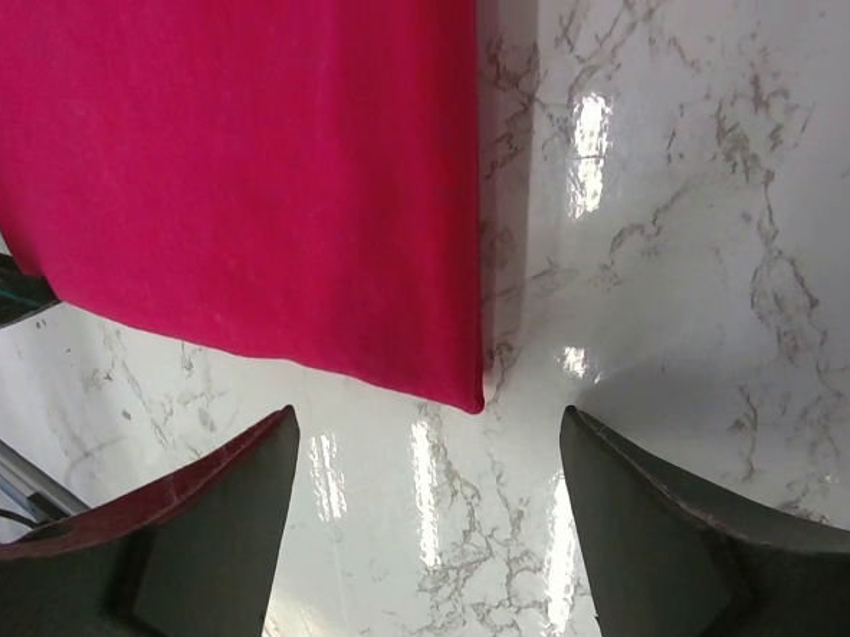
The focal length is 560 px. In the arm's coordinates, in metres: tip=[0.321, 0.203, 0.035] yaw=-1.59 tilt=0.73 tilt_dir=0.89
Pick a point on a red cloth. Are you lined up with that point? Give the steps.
Red cloth: pixel (242, 179)
Where the gripper would land if lowered straight down: (461, 398)
Error right in the picture ≈ -0.071 m
Error up in the picture ≈ 0.057 m
Picture right, in the arm's axes = (cos(yaw), sin(yaw)) = (cos(-1.59), sin(-1.59)) = (-0.019, -1.000)
Picture up, in the arm's axes = (-sin(yaw), cos(yaw)) = (1.000, -0.019)
Move = error right × picture right + error up × picture up = -0.071 × (-0.019, -1.000) + 0.057 × (1.000, -0.019) = (0.058, 0.070) m
New position = tip + move = (0.321, 0.203) + (0.058, 0.070) = (0.379, 0.273) m
Distance to move = √(0.058² + 0.070²) = 0.091 m
Lined up (within 0.02 m)? 0.091 ≥ 0.02, so no
